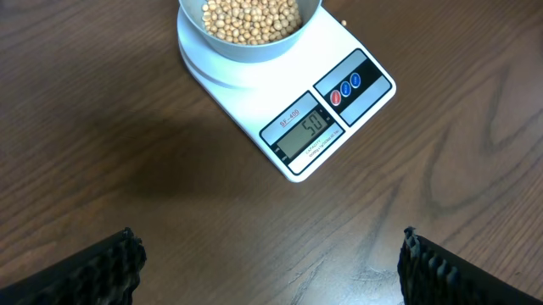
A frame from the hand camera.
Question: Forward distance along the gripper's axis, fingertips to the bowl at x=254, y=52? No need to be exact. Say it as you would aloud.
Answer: seventeen centimetres

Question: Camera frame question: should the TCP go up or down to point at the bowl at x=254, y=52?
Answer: up

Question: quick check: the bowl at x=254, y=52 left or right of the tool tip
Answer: left

